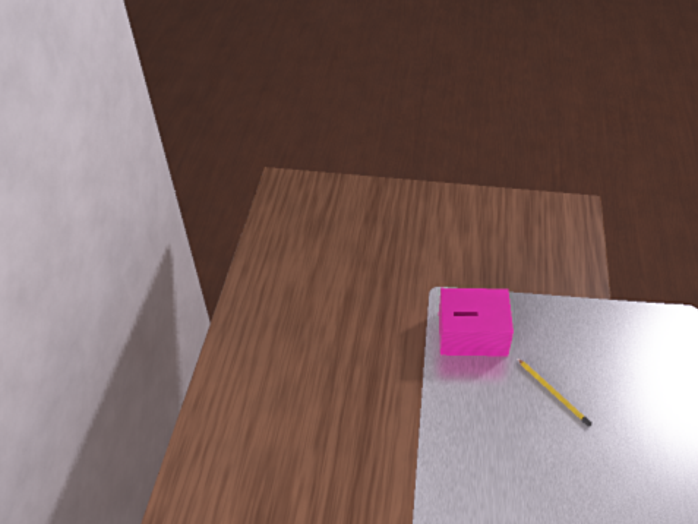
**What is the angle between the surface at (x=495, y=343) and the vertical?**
0 degrees.

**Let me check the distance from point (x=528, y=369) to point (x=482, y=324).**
8 centimetres.

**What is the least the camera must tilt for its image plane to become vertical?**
49 degrees.

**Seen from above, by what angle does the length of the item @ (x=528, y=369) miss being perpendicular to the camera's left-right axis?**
35 degrees.

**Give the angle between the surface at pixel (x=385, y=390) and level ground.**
0 degrees.

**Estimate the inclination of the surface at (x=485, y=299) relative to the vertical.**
90 degrees.

